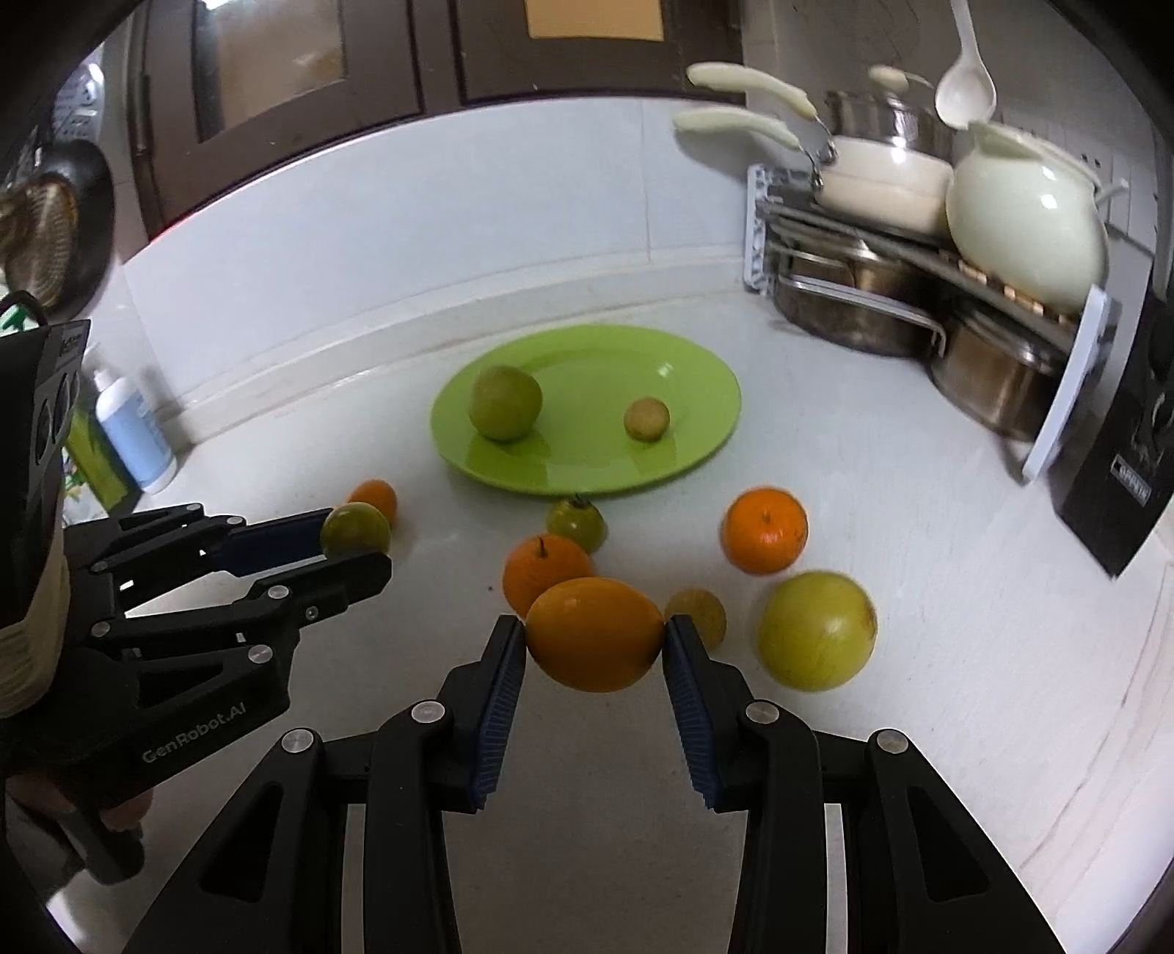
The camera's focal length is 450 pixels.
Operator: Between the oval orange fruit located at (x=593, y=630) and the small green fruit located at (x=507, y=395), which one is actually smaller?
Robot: The oval orange fruit.
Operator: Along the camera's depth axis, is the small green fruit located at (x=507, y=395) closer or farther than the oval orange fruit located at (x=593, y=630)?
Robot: Farther.
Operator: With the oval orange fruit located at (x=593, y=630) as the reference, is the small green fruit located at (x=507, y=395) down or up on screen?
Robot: Up.
